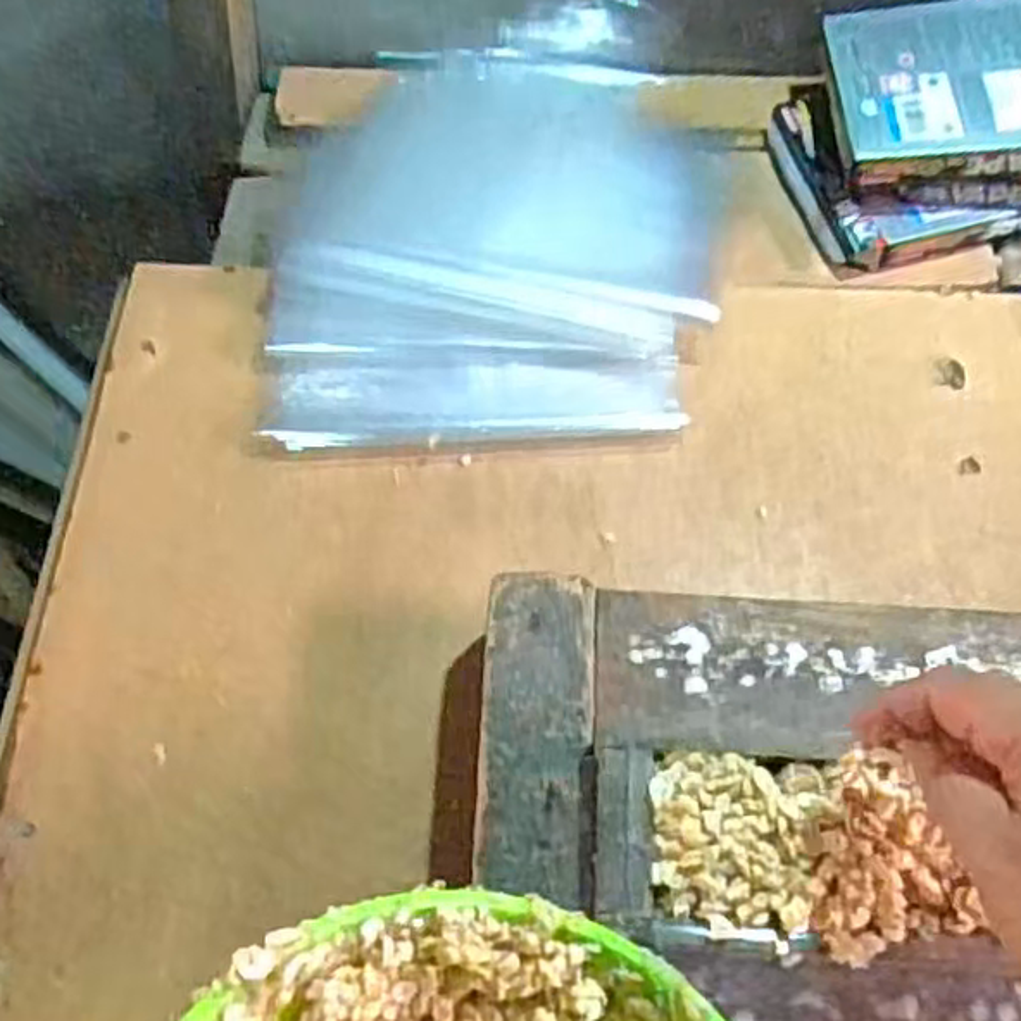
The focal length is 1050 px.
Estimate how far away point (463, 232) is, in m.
0.647
